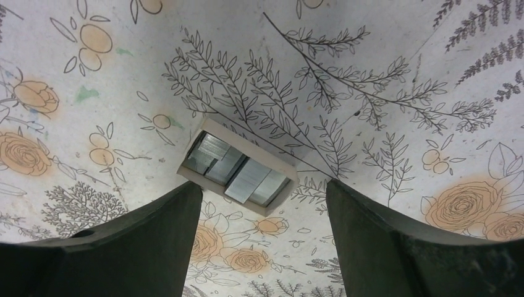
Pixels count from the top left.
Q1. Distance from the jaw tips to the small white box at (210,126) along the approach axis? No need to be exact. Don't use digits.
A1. nine millimetres

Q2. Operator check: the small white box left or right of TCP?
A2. left

